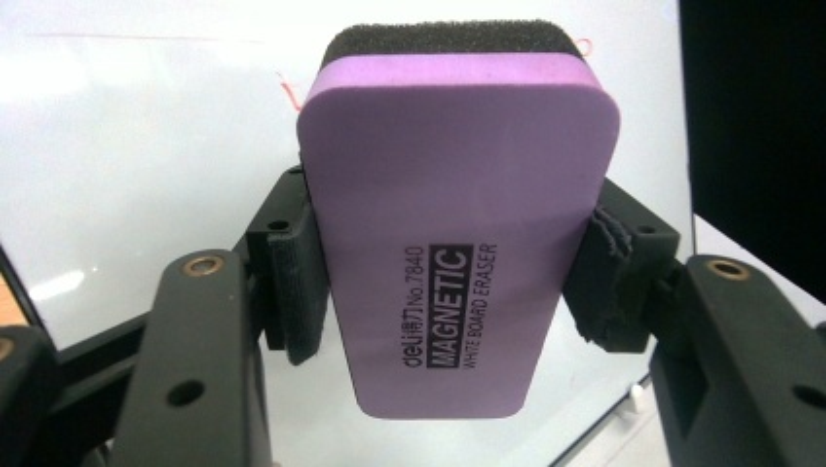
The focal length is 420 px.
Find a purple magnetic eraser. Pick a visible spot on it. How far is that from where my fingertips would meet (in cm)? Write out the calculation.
Where the fingertips would meet: at (431, 215), depth ≈ 10.8 cm
Purple magnetic eraser: at (456, 143), depth ≈ 7.7 cm
Ahead = object depth - fingertip depth = 7.7 - 10.8 = -3.1 cm
Right of the fingertips ≈ 0.3 cm
Down from the fingertips ≈ -1.2 cm
Straight-line distance = √(ahead² + right² + down²) = √((-3.1)² + 0.3² + (-1.2)²) = 3.3 cm
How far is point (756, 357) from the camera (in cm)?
5.6
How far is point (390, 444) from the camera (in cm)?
20.3
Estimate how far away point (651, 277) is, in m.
0.081
